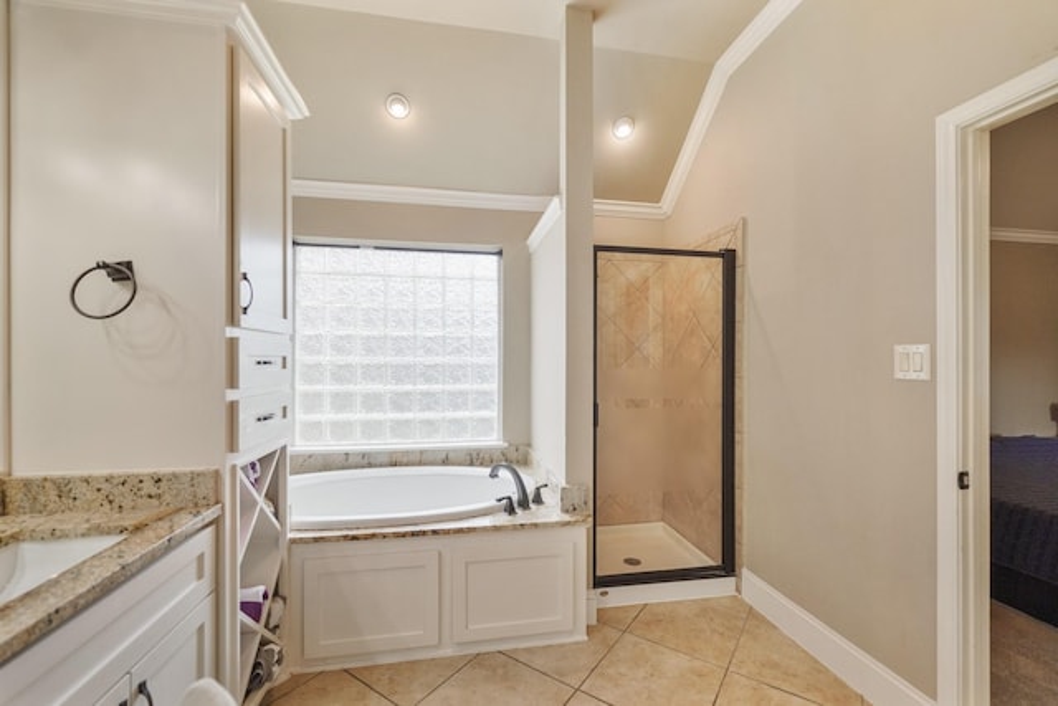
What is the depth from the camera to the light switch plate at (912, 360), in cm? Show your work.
Edge pixels: (893, 362), (930, 362)
True size parallel to the image plane ≈ 12.4 cm
Size in the image = 930 − 893 = 37 px
Focal length ≈ 460 px
Distance from the camera = focal length × true size ÷ size in the image = 460 × 12.4 ÷ 37 = 154.2 cm
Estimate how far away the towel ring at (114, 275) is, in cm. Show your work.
Edge pixels: (69, 290), (138, 289)
True size parallel to the image plane ≈ 18.5 cm
Size in the image = √((138 − 69)² + (290 − 289)²) = 69 px
Distance from the camera = focal length × true size ÷ size in the image = 460 × 18.5 ÷ 69 = 123.3 cm
